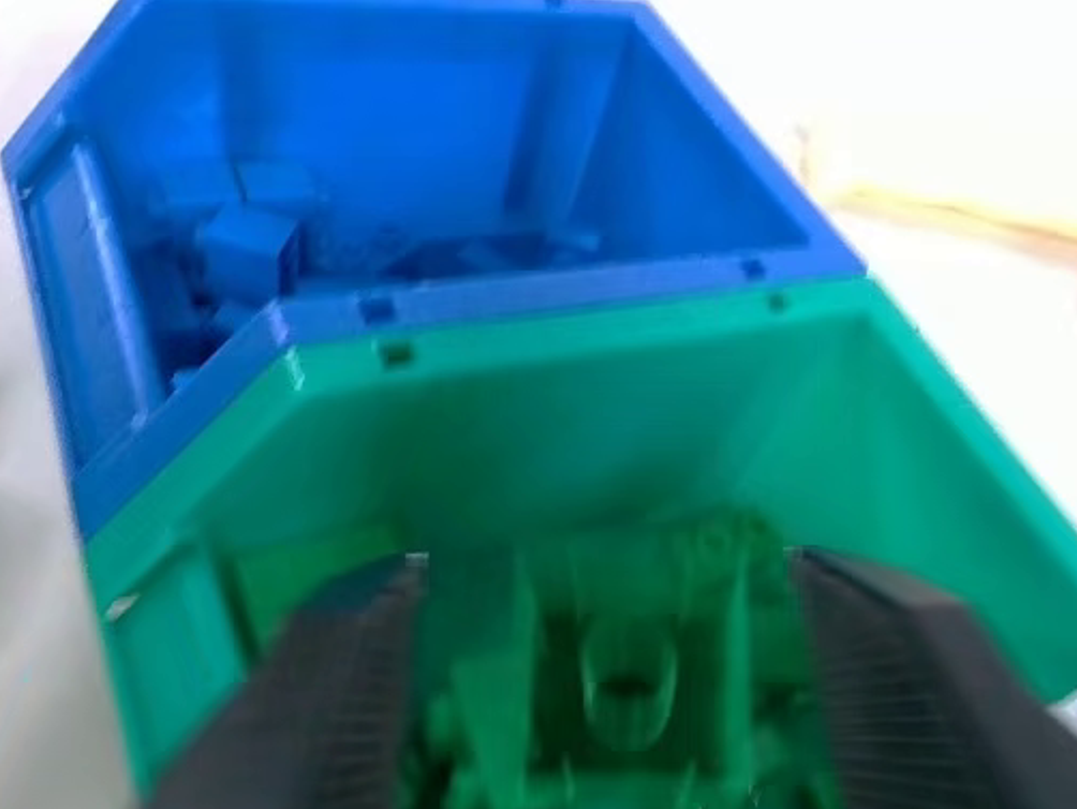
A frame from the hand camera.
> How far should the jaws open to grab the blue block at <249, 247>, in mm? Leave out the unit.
24
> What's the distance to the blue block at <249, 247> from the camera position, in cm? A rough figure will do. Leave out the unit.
21
